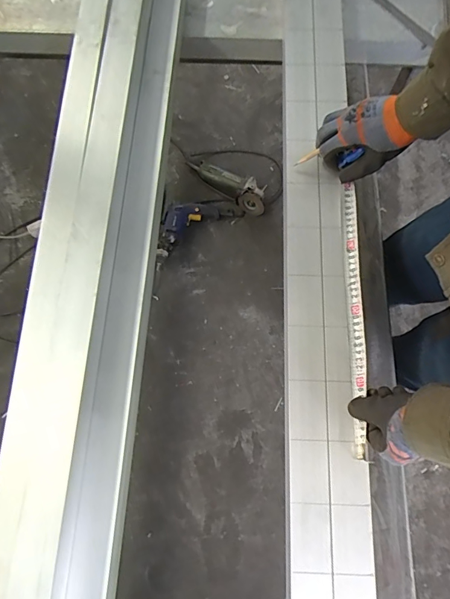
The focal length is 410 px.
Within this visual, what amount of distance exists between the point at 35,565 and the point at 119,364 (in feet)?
0.81

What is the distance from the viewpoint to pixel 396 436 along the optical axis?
45.3 cm

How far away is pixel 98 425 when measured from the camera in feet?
1.78

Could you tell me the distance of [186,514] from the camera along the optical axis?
3.669 feet

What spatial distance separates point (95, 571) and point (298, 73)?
79.1 cm

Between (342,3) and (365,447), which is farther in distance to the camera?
(342,3)

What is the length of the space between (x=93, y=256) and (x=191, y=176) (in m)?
0.90

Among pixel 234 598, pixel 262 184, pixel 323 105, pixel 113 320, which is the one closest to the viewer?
pixel 113 320

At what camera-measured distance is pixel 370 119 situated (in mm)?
527

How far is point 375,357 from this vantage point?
25.48 inches

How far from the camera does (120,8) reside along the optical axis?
0.65 metres

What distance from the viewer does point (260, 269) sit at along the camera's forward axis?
4.240 ft

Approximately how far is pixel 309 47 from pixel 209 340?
2.652ft

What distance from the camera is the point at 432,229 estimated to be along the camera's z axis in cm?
61.3

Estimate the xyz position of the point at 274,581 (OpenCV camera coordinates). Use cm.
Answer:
(12.9, 74.1, 106.3)

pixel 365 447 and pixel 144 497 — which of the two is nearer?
pixel 365 447

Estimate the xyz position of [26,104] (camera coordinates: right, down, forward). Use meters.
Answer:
(-0.703, -0.692, 1.437)

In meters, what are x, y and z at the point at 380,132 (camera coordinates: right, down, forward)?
(0.202, -0.216, 0.524)

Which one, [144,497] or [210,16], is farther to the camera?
[144,497]

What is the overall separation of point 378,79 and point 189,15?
981 mm

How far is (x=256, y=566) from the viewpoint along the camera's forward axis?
3.532ft

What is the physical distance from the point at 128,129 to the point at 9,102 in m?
1.12

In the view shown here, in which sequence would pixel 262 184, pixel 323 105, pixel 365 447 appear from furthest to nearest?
1. pixel 262 184
2. pixel 323 105
3. pixel 365 447
